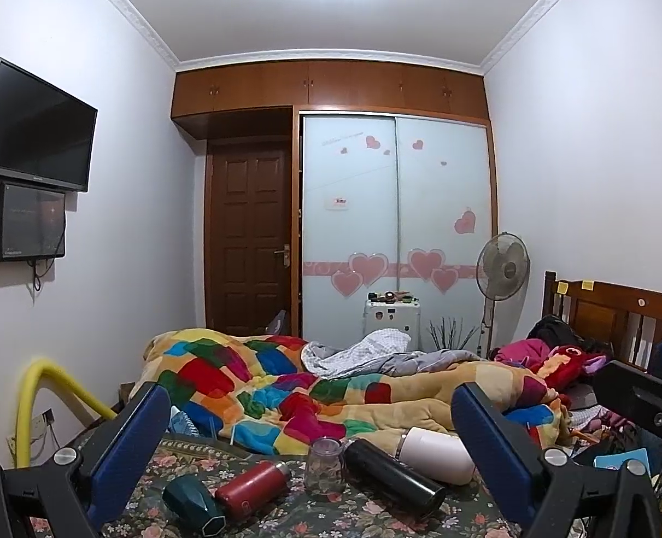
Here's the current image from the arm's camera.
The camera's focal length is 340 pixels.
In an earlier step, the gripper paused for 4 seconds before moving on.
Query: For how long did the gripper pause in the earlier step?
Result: 4 seconds
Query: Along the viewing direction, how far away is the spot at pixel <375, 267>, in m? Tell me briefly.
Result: Maybe 2.45 metres.
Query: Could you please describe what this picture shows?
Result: The picture shows a bedroom in which a gripper is positioned over a bed holding several bottles and a colourful blanket, with a wardrobe, a door and a standing fan in the background.
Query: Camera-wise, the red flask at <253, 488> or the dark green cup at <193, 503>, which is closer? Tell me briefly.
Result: Going with the dark green cup.
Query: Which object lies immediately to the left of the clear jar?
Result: The red flask lies immediately to the left of the clear jar.
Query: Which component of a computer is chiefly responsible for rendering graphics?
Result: The graphics processing unit (GPU)
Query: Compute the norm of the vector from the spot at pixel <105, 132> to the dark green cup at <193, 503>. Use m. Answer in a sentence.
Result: I'd say 1.92 metres.
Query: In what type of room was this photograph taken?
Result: A bedroom
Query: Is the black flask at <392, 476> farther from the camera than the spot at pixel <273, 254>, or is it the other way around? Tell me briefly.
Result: The spot at pixel <273, 254>, by depth.
